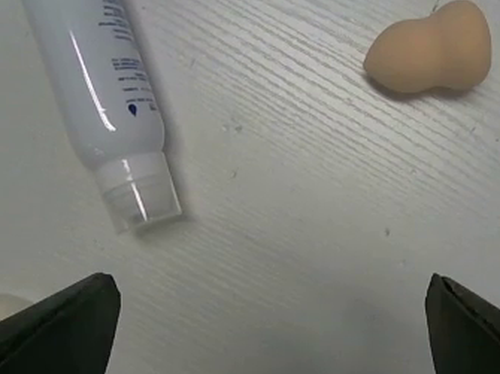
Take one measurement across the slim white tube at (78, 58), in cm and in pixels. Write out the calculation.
True size ≈ 4.3 cm
Endpoints: (46, 70), (137, 39)
Apparent size = √((137 − 46)² + (70 − 39)²) = 96 px
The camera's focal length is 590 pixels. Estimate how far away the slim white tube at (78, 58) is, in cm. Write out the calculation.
Depth = focal length × true size / apparent size = 590 × 4.3 / 96 = 26.4 cm
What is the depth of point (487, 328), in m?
0.11
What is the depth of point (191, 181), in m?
0.30
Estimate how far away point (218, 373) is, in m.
0.30
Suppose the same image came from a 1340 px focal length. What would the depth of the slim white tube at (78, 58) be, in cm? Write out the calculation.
Depth = focal length × true size / apparent size = 1340 × 4.3 / 96 = 60.0 cm
